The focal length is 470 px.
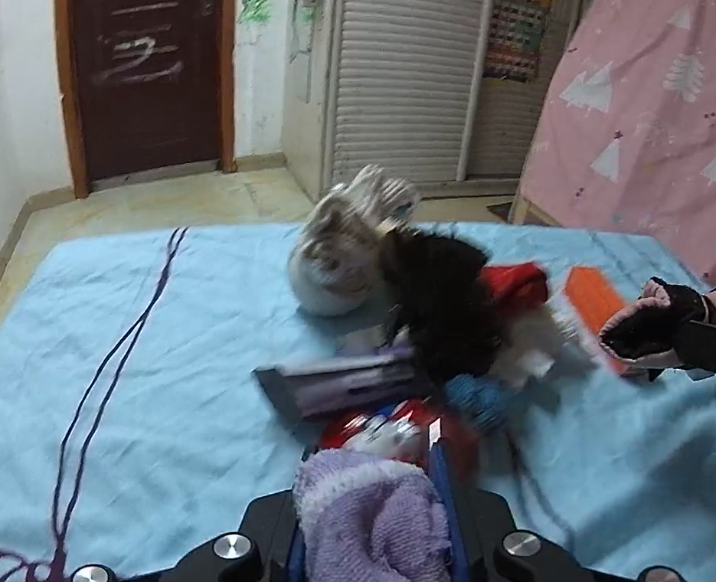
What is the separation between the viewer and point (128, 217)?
199.9cm

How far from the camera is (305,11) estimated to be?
182.0 cm

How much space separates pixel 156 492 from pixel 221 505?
30 mm

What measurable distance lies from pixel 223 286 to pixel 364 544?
237mm

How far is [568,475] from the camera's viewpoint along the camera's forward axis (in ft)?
0.633

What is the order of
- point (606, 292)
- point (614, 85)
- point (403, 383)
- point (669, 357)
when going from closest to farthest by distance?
point (669, 357), point (403, 383), point (606, 292), point (614, 85)

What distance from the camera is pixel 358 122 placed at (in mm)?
1980

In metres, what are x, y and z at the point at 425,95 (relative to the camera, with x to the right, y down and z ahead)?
(0.298, -0.903, 2.014)

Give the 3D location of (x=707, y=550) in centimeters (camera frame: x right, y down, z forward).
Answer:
(16.6, 11.8, 15.1)

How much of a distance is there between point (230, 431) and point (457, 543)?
0.487ft

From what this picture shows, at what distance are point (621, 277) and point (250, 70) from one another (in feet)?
7.661

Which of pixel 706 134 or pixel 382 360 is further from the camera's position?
pixel 706 134

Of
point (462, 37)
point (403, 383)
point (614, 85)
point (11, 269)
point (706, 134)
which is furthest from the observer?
point (462, 37)

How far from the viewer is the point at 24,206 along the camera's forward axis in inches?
78.29

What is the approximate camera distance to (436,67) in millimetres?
1951

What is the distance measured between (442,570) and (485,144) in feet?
8.183

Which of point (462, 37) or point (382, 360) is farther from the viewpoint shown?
point (462, 37)

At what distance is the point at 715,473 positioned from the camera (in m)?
0.190

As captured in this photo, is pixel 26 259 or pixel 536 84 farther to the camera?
pixel 536 84

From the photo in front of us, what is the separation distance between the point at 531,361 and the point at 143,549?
8.12 inches

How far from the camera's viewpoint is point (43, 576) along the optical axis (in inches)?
5.09

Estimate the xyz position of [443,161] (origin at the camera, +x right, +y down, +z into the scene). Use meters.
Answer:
(0.420, -0.652, 2.259)

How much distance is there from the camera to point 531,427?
218mm
